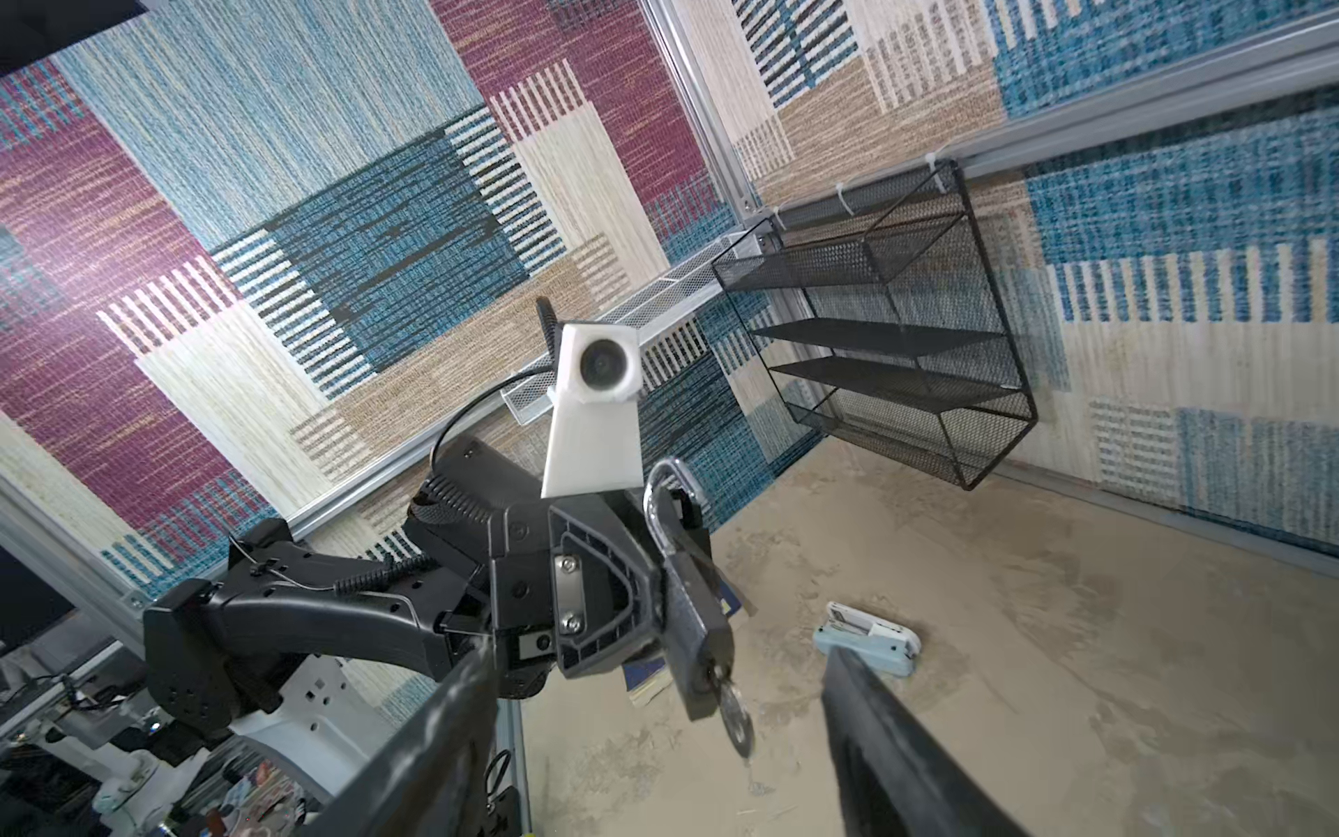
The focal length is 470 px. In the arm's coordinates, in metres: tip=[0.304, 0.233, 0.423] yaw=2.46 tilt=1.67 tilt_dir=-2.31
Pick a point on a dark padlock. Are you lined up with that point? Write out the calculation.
Dark padlock: pixel (694, 624)
Where the gripper would land if it went straight down: below the picture
Offset right in the picture ≈ 0.004 m
Offset up in the picture ≈ 0.027 m
Picture right, in the arm's axes = (cos(yaw), sin(yaw)) = (cos(2.46), sin(2.46)) = (-0.777, 0.630)
Picture up, in the arm's axes = (-sin(yaw), cos(yaw)) = (-0.630, -0.777)
Move = offset right × picture right + offset up × picture up = 0.004 × (-0.777, 0.630) + 0.027 × (-0.630, -0.777) = (-0.020, -0.018) m
New position = tip + move = (0.304, 0.233) + (-0.020, -0.018) = (0.284, 0.215) m
Length of the move = √((-0.020)² + (-0.018)²) = 0.027 m
Lined up (within 0.02 m)? 0.027 ≥ 0.02, so no
